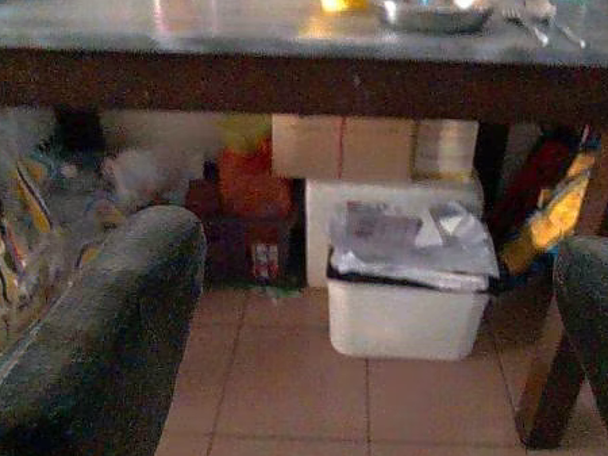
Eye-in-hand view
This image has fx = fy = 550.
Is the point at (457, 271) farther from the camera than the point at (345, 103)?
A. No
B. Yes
B
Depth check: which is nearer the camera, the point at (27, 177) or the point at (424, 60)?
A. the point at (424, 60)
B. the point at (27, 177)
A
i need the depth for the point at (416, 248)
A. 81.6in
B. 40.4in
B
